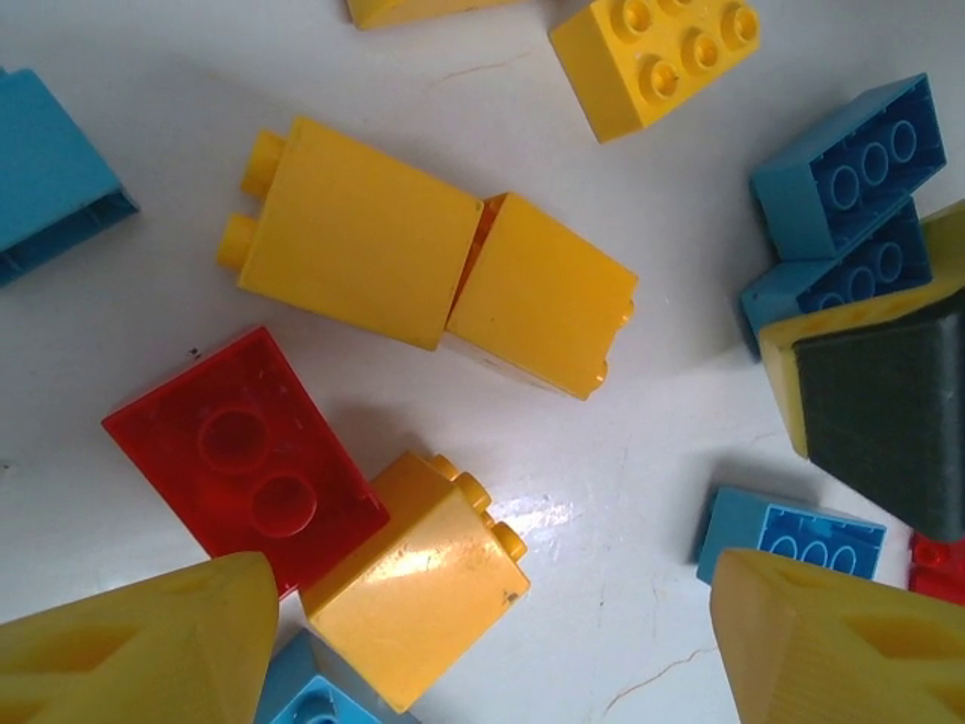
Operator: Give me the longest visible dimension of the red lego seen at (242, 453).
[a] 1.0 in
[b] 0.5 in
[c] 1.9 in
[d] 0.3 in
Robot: c
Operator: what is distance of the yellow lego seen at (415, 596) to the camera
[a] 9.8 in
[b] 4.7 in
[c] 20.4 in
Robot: b
